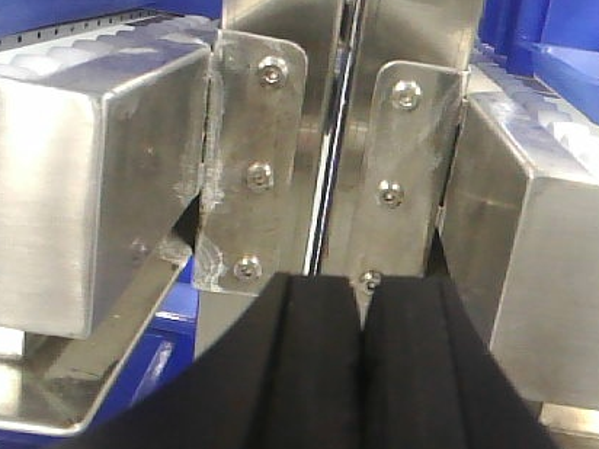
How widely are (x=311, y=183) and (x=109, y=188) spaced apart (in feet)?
0.435

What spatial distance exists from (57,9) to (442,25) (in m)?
0.277

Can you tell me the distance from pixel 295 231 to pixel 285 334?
235 millimetres

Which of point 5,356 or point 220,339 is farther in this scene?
point 5,356

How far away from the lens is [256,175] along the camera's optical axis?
31.8cm

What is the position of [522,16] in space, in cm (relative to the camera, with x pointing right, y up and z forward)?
(20.5, 19.1, 63.9)

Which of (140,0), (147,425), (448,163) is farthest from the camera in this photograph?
(140,0)

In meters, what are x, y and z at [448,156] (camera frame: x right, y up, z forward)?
(0.066, 0.030, 0.312)

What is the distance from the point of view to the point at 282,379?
8.6cm

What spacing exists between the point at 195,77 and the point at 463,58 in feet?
0.360

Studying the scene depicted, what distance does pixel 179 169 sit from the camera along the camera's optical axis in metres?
0.289

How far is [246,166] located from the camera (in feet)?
1.037

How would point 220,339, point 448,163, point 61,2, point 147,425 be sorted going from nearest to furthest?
1. point 147,425
2. point 220,339
3. point 448,163
4. point 61,2

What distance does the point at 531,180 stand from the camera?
0.622 feet

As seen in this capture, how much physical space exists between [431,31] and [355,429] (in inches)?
9.21

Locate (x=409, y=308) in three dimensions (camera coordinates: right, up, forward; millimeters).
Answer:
(15, -12, 100)

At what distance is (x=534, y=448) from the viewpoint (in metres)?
0.074

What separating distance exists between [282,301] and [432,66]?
20.9 cm

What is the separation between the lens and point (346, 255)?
0.331 meters

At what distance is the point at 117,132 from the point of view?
19.6 centimetres

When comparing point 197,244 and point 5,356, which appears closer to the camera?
point 5,356

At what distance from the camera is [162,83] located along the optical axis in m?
0.242

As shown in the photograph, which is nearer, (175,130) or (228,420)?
(228,420)
